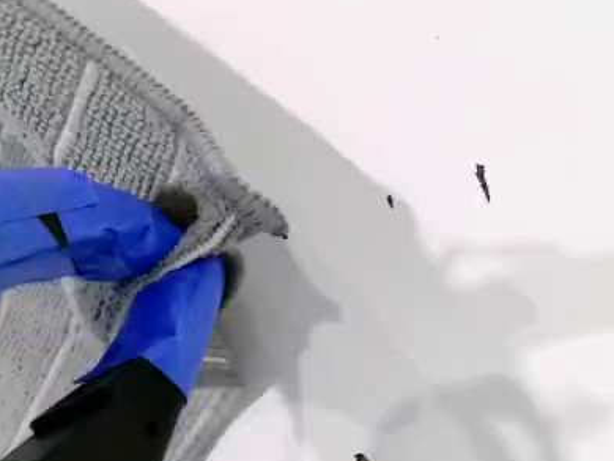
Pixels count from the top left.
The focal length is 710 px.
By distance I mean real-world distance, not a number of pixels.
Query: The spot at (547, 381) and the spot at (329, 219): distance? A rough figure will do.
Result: 6 cm
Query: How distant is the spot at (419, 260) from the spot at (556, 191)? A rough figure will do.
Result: 4 cm
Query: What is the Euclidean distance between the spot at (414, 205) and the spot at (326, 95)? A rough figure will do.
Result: 3 cm
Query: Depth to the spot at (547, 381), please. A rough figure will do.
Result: 17 cm
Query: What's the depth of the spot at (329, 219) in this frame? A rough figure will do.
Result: 18 cm
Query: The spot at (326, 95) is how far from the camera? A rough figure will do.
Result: 18 cm
